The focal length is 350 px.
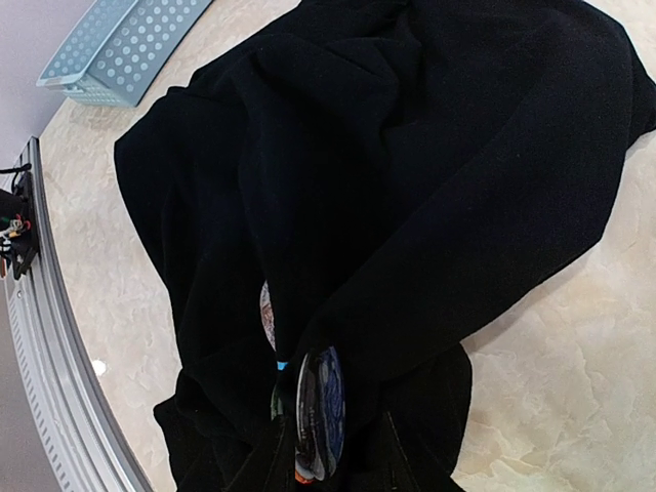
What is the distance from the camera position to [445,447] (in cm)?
14.1

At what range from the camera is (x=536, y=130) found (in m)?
0.122

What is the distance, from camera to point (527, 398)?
148 mm

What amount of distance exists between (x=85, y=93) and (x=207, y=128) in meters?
0.261

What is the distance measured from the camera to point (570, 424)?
0.442 feet

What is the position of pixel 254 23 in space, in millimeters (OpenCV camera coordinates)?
(-79, -231, 305)

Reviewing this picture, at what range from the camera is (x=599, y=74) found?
0.127m

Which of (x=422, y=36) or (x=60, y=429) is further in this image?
(x=60, y=429)

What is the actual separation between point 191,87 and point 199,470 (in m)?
0.272

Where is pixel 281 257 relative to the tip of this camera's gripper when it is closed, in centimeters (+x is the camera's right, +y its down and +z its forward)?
(-1.9, -4.9, 3.3)

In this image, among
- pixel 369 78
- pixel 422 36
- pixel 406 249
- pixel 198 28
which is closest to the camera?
pixel 406 249

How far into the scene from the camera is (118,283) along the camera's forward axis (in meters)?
0.262

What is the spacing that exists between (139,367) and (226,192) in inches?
6.01

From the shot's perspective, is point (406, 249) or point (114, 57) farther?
point (114, 57)

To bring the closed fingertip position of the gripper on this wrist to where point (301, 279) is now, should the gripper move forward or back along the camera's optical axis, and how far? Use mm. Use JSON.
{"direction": "forward", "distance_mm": 32}

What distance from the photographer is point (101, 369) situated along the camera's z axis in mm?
245

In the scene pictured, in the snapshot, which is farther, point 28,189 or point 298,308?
point 28,189

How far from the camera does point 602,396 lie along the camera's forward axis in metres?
0.133

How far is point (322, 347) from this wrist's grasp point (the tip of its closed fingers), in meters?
0.026

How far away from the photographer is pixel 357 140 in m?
0.181

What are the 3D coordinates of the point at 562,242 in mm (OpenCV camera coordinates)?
(99, -2, 127)

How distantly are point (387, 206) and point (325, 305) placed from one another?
74 mm

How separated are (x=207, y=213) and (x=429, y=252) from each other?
14.9cm

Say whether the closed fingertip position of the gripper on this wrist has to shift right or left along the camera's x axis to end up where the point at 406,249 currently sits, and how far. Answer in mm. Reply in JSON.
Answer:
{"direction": "right", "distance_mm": 25}

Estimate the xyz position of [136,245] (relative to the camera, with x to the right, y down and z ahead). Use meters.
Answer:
(-0.165, -0.001, 0.266)

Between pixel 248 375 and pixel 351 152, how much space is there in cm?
12.3

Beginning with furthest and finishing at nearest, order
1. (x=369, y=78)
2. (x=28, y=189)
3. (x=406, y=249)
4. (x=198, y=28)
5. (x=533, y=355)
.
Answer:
(x=28, y=189) → (x=198, y=28) → (x=369, y=78) → (x=533, y=355) → (x=406, y=249)
